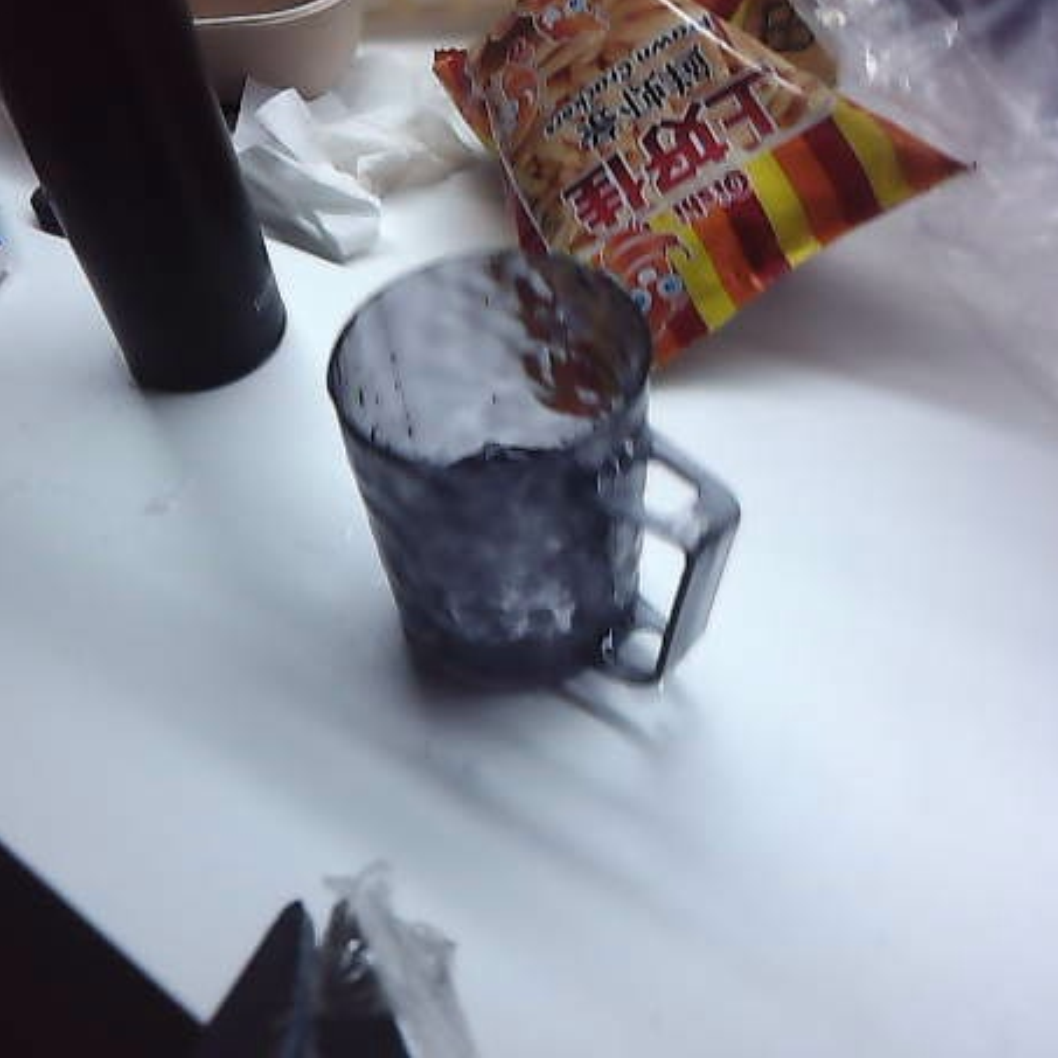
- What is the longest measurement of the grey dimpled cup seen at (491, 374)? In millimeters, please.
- Around 120 millimeters
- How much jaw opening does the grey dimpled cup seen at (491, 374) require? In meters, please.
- Around 0.072 meters
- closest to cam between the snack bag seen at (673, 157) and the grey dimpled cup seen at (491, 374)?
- The grey dimpled cup
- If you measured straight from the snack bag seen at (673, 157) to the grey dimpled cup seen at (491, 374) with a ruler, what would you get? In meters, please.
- Around 0.118 meters
